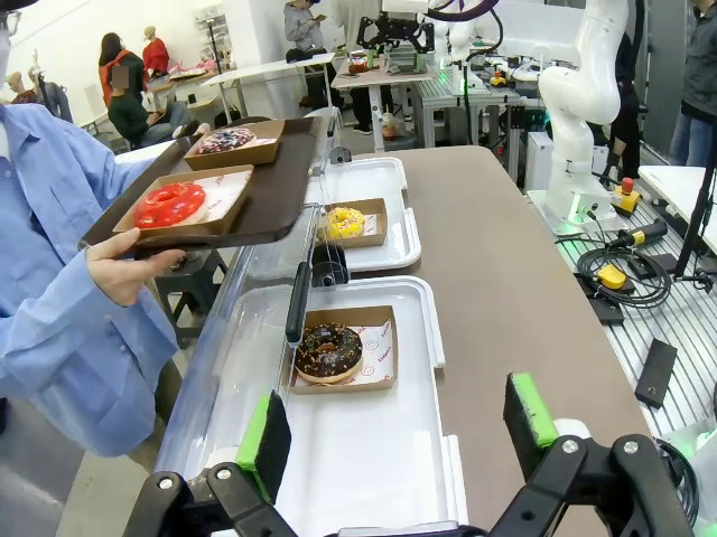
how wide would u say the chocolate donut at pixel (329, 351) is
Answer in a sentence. The chocolate donut at pixel (329, 351) has a width of 8.3 cm.
